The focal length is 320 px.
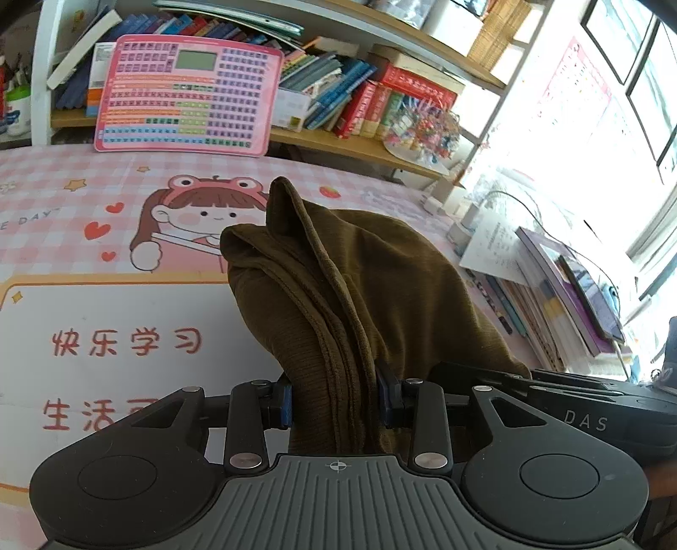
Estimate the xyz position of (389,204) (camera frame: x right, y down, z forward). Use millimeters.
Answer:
(92, -162, 560)

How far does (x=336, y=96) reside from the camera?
0.56 m

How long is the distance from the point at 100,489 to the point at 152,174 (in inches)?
17.79

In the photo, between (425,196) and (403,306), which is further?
(425,196)

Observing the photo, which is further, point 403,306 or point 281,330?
point 403,306

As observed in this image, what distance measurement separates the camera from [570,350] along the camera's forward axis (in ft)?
1.01

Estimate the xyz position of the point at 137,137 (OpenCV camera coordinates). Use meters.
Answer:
(-0.328, -0.253, 0.392)

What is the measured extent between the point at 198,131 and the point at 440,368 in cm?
50.8

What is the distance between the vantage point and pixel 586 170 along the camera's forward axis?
1155 mm

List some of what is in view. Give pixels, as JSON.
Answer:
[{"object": "olive-brown ribbed garment", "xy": [338, 271]}]

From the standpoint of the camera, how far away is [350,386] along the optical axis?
0.12 metres

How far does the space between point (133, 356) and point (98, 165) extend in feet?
1.14

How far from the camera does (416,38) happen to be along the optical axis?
438mm

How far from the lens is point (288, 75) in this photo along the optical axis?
19.76 inches

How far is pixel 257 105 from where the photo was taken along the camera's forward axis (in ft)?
1.54

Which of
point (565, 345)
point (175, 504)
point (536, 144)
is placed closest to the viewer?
point (175, 504)

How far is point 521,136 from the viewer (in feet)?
3.24

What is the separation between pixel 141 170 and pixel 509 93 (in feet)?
2.42
